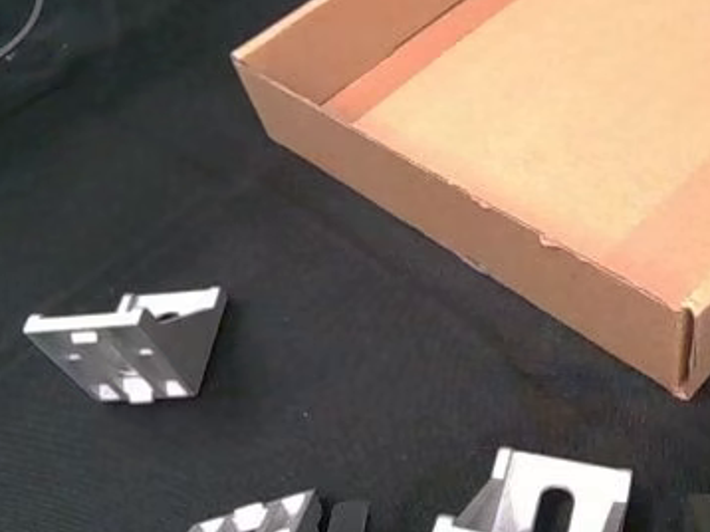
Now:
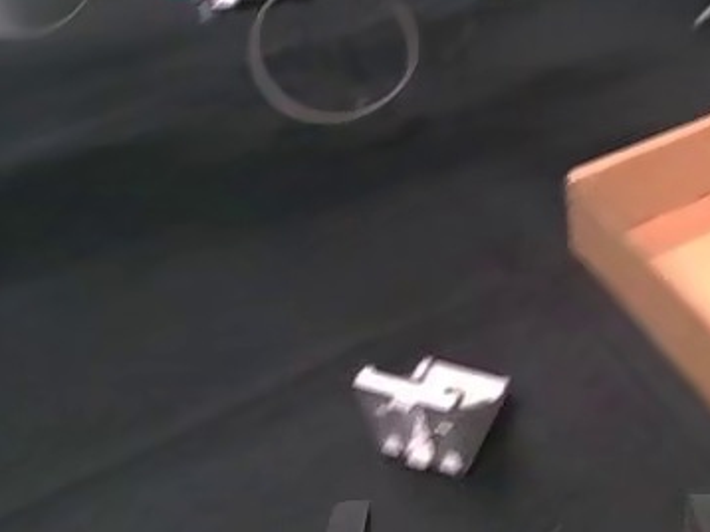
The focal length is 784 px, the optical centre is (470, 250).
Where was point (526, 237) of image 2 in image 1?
[221, 141]
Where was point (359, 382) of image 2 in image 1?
[30, 328]
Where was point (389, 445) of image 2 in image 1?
[104, 388]
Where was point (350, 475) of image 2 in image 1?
[68, 443]
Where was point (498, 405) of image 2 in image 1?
[218, 314]
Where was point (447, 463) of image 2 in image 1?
[172, 386]
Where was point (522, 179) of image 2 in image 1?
[206, 85]
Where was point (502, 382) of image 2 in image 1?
[217, 289]
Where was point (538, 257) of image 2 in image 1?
[237, 156]
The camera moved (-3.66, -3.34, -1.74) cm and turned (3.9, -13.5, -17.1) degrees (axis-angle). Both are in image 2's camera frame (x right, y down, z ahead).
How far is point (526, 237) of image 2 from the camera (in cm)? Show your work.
Match in image 1: (221, 141)
Lens distortion: small
Without the rotation = (221, 141) rotated by (-3.9, 13.5, 17.1) degrees = (445, 159)
Shift in x = 445 - 526 = -81 px
Pixels from centre = 445 - 470 = -25 px
Depth = (focal length * move right - pixels from centre * move ahead) / shift = (784 * (-3.66) - (-25) * (-1.74)) / (-81) = (-2869.44 - 43.5) / (-81) = -2912.94 / (-81) = 36.0 cm
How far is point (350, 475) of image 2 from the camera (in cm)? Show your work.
Match in image 1: (68, 443)
Lens distortion: small
Without the rotation = (68, 443) rotated by (-3.9, 13.5, 17.1) degrees = (232, 388)
Shift in x = 232 - 350 = -118 px
Pixels from centre = 232 - 470 = -238 px
Depth = (focal length * move right - pixels from centre * move ahead) / shift = (784 * (-3.66) - (-238) * (-1.74)) / (-118) = (-2869.44 - 414.12) / (-118) = -3283.56 / (-118) = 27.8 cm
